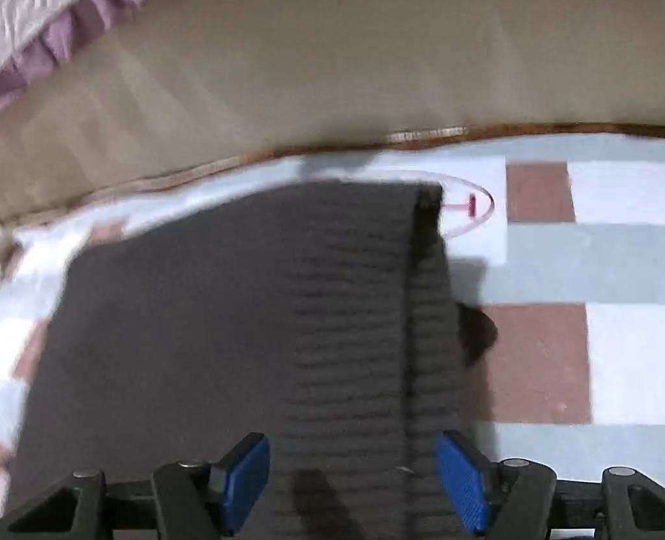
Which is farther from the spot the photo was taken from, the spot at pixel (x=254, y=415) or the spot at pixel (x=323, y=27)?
The spot at pixel (x=323, y=27).

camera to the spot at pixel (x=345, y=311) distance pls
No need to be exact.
~217 millimeters.

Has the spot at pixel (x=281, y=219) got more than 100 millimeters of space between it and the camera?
Yes.

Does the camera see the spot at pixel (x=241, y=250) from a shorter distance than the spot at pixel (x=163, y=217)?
Yes.

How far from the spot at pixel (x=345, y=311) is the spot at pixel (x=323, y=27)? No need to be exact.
~245 millimeters.

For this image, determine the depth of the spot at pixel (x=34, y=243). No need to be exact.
~551 millimeters.

